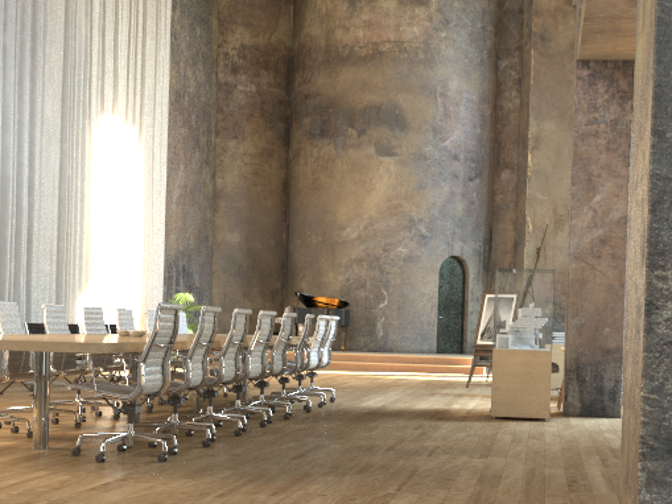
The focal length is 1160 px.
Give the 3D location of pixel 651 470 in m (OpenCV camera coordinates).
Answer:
(1.36, 0.94, 4.91)

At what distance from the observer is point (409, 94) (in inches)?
1053

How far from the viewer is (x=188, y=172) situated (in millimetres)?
25554

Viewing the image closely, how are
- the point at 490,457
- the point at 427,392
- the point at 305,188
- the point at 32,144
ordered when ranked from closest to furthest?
the point at 490,457
the point at 427,392
the point at 32,144
the point at 305,188

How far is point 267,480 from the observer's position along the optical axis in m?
6.60

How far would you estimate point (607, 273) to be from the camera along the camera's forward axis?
12517mm

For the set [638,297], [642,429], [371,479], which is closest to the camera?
[642,429]

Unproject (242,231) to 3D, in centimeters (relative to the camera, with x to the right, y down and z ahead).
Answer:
(-223, -46, 2778)

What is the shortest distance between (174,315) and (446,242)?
19.4m

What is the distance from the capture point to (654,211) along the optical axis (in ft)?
16.4

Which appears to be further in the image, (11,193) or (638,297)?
(11,193)

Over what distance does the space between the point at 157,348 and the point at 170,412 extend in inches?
158

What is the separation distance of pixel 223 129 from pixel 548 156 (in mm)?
10276

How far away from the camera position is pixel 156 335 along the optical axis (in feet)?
24.2

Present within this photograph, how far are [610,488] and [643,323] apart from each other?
2032 mm

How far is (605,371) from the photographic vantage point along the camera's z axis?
12.4 meters

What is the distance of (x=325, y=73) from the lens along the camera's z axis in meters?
27.4

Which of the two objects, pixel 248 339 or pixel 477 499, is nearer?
pixel 477 499

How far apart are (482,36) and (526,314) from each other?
6.92 m

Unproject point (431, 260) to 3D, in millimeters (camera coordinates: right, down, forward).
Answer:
(2180, 216, 26629)

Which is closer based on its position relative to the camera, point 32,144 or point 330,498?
point 330,498

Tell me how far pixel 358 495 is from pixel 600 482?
1.71 meters

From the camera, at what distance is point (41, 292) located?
17.8m
